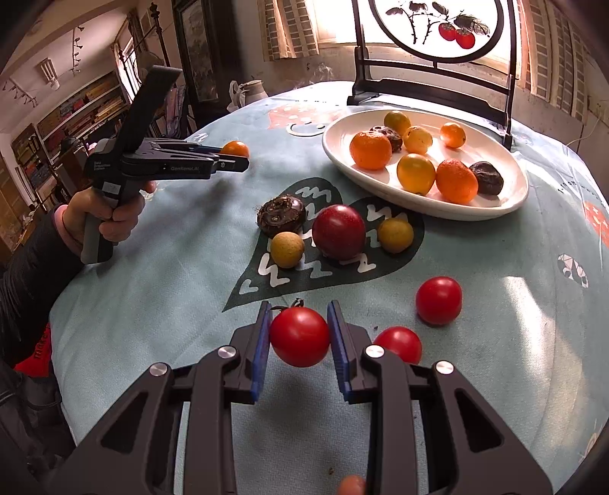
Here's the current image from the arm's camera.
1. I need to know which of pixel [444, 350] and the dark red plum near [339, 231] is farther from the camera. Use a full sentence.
Of pixel [444, 350] and the dark red plum near [339, 231], the one with the larger depth is the dark red plum near [339, 231].
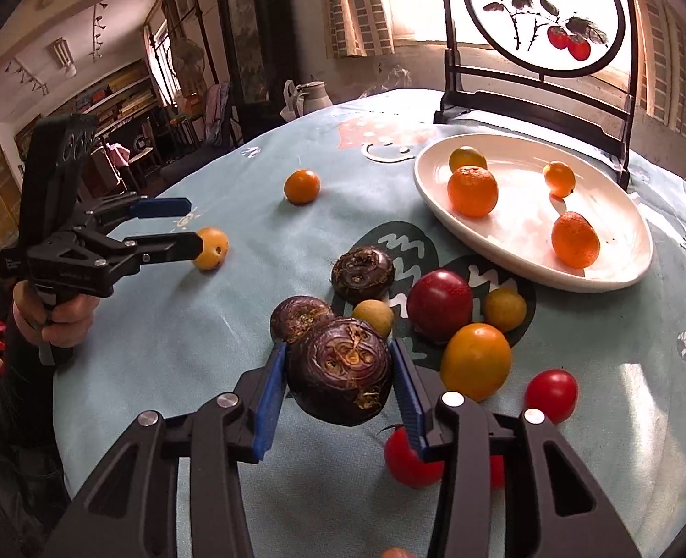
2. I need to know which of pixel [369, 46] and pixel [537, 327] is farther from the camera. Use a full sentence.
Of pixel [369, 46] and pixel [537, 327], the one with the larger depth is pixel [369, 46].
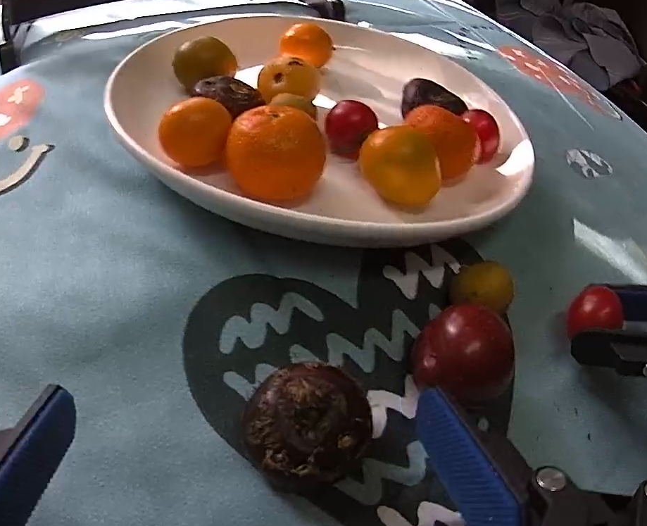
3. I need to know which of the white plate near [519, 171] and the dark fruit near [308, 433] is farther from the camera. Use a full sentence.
Of the white plate near [519, 171] and the dark fruit near [308, 433], the one with the larger depth is the white plate.
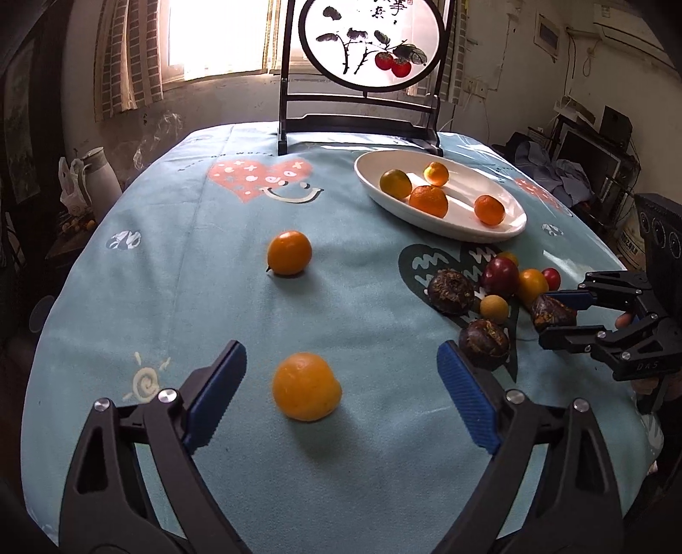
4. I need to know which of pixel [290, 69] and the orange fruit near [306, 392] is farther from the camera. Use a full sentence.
Of pixel [290, 69] and the orange fruit near [306, 392], the one with the larger depth is pixel [290, 69].
